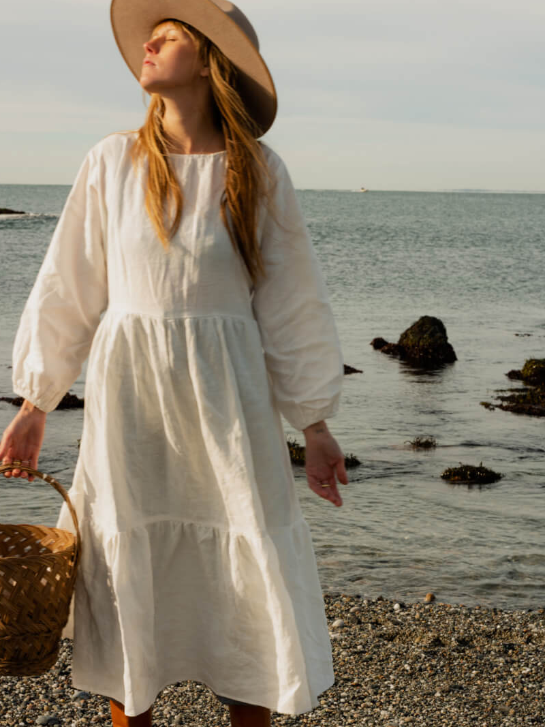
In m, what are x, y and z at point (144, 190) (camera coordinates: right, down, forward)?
(-0.40, -0.53, 3.23)

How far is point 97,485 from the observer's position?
323cm

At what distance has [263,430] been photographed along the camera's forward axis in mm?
3223

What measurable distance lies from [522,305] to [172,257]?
27.9 metres

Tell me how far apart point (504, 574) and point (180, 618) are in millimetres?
4666

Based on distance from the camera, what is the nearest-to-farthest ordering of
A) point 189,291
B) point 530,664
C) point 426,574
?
point 189,291
point 530,664
point 426,574

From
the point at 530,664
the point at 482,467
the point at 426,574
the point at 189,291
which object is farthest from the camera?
the point at 482,467

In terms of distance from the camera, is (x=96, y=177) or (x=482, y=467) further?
(x=482, y=467)

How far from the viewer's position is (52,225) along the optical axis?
229 feet

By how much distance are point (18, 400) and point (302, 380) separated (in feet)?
35.6

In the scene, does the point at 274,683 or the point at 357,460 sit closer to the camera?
the point at 274,683

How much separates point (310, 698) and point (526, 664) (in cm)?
259

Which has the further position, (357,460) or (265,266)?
(357,460)

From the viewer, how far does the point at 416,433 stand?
42.1 ft

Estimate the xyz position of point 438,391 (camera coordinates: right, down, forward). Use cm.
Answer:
(252, 43, 1602)

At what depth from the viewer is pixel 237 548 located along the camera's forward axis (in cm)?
320

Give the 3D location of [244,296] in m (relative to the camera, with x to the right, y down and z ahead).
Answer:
(-0.09, -0.21, 3.28)

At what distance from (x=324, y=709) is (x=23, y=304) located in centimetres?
2397

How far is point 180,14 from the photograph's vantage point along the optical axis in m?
3.29

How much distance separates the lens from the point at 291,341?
3301 mm

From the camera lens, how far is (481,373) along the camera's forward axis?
18110 millimetres

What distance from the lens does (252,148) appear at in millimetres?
3245

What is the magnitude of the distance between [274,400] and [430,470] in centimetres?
777
